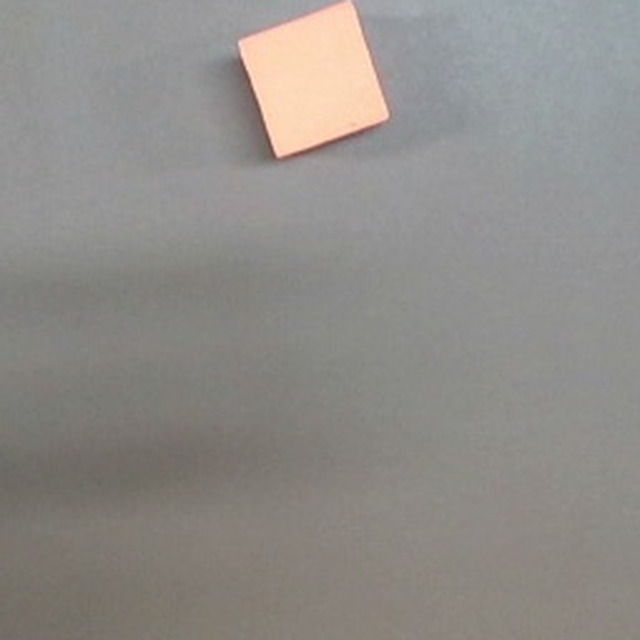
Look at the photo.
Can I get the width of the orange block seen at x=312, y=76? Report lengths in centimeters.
6 cm

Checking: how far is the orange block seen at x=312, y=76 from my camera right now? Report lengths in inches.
19 in

